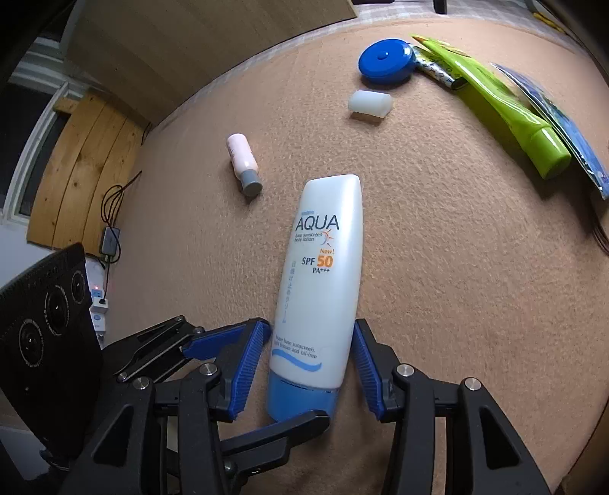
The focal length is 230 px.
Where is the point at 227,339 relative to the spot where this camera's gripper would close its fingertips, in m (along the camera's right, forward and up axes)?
(-0.049, 0.003, -0.009)

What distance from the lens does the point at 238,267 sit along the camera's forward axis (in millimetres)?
176

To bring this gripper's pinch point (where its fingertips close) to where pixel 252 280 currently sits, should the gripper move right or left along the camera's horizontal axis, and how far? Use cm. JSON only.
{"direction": "left", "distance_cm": 4.0}

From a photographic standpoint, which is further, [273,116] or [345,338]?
[273,116]

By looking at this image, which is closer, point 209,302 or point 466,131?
point 466,131

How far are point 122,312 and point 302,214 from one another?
414 mm

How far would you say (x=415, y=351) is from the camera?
0.104 metres

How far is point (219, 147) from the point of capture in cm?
22.7

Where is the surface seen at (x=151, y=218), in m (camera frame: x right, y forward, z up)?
(-0.238, 0.300, 0.071)

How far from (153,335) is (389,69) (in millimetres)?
254

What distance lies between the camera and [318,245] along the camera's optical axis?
111 millimetres

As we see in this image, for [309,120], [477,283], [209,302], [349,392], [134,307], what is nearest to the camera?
[477,283]

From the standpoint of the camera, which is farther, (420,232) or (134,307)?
(134,307)

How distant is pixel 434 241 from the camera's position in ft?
0.354

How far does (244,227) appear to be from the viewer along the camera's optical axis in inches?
7.09

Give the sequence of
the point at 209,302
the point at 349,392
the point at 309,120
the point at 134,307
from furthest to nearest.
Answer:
the point at 134,307 > the point at 209,302 > the point at 309,120 > the point at 349,392

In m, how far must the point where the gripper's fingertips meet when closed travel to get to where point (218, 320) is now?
0.089

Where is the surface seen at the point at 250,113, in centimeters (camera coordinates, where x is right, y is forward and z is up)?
(-6.0, 21.2, 16.4)

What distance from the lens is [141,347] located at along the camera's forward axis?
0.121m

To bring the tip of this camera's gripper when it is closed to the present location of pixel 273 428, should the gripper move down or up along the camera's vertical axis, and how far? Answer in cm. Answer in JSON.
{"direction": "down", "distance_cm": 2.4}

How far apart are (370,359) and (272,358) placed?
50mm

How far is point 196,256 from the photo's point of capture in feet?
0.690

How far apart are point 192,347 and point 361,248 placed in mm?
114

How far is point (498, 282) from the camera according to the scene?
0.087 m

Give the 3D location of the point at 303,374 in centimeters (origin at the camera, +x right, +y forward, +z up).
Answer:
(-0.1, 9.8, -5.0)

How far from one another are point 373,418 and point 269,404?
0.191 ft

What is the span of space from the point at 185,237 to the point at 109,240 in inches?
14.22
